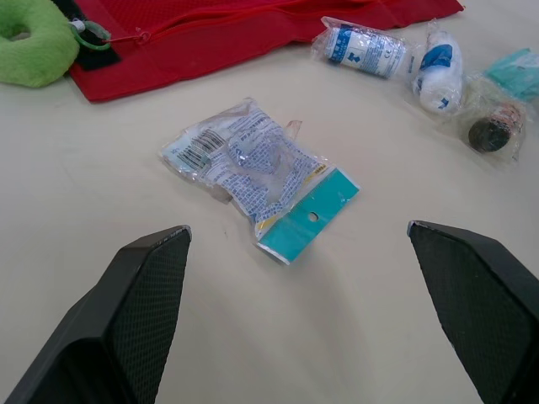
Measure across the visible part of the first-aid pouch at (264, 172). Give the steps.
True span ≈ 8.5 cm
Endpoints: (208, 119), (323, 227)
Span in the image = √((323 − 208)² + (227 − 119)²) = 158 px
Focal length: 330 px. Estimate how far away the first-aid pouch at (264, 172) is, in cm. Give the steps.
Depth = focal length × true span ÷ span in the image = 330 × 8.5 ÷ 158 = 17.8 cm
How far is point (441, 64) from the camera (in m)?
0.25
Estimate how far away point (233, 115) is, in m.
0.19
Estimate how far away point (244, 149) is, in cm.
17.9
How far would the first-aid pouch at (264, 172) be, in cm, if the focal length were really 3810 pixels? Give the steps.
Depth = focal length × true span ÷ span in the image = 3810 × 8.5 ÷ 158 = 205.0 cm
